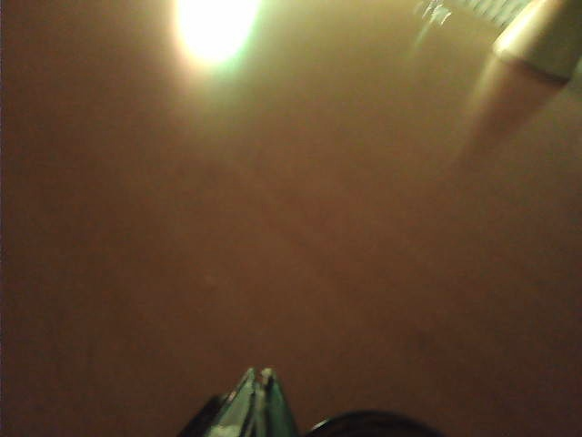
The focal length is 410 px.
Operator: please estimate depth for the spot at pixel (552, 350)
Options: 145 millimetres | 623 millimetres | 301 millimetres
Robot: 301 millimetres
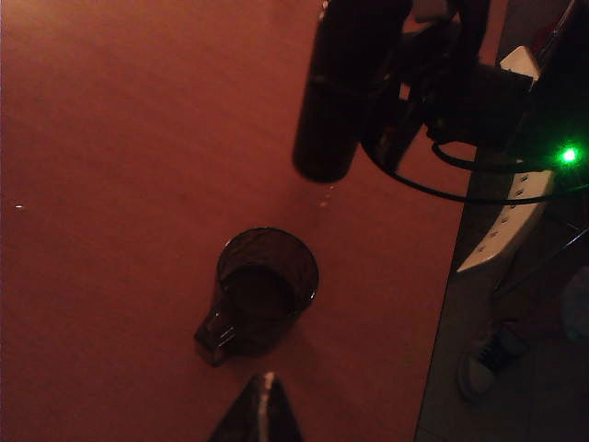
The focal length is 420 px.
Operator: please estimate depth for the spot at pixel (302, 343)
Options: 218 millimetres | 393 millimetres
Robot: 393 millimetres
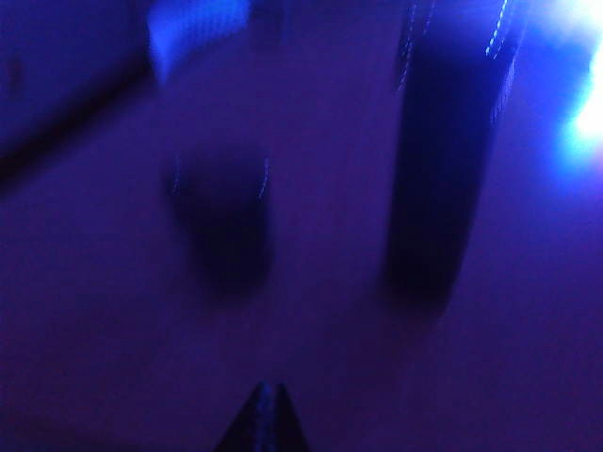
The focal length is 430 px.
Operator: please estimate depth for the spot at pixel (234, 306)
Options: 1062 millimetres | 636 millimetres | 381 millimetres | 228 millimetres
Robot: 381 millimetres
